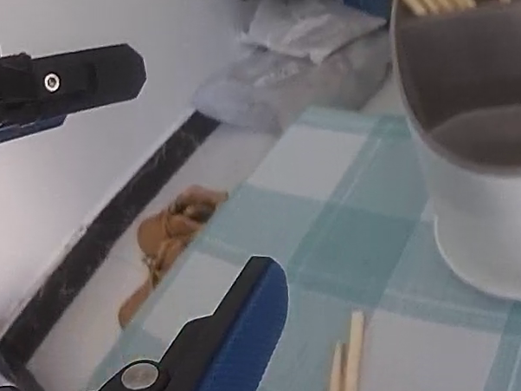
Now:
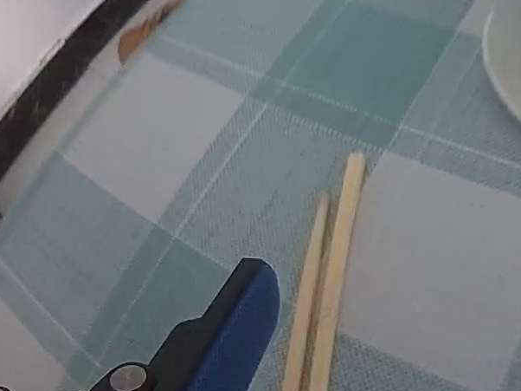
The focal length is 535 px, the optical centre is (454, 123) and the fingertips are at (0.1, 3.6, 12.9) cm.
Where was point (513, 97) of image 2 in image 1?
[457, 265]
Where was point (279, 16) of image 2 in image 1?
[293, 220]
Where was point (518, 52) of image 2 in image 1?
[453, 238]
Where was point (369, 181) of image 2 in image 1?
[368, 329]
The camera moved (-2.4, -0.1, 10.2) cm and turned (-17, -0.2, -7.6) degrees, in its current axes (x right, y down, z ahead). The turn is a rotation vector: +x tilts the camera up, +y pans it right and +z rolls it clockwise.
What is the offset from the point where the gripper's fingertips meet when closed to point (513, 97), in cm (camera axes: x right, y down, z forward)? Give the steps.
In image 1: (457, 265)
Lens distortion: small
With the camera's turn undone = (457, 265) rotated by (17, 0.2, 7.6) degrees = (451, 103)
Parallax in x = 451 − 513 = -62 px
Pixels from centre = 451 − 454 = -3 px
Depth = (focal length × move right − pixels from centre × move ahead) / parallax = (535 × (-2.4) − (-3) × 10.2) / (-62) = (-1284 − (-30.6)) / (-62) = -1253.4 / (-62) = 20.2 cm
Right of the camera = (x − centre x) × depth / focal length = (513 − 454) × 20.2 / 535 = 2.2 cm
Down from the camera = (y − centre y) × depth / focal length = (97 − 123) × 20.2 / 535 = -1.0 cm
From the fingertips = (right, down, depth) − fingertips = (2.2, -1.0, 20.2) − (0.1, 3.6, 12.9) = (2.1, -4.6, 7.3) cm
Between the fingers? no
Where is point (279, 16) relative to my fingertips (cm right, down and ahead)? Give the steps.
In image 1: (293, 220)
Lens distortion: too large to triangulate
Depth ≈ 25.4 cm
Right of the camera ≈ -8.7 cm
Down from the camera ≈ -5.3 cm
From the fingertips = (right, down, depth) − fingertips = (-8.7, -5.3, 25.4) − (0.1, 3.6, 12.9) = (-8.8, -8.9, 12.5) cm
Between the fingers? no
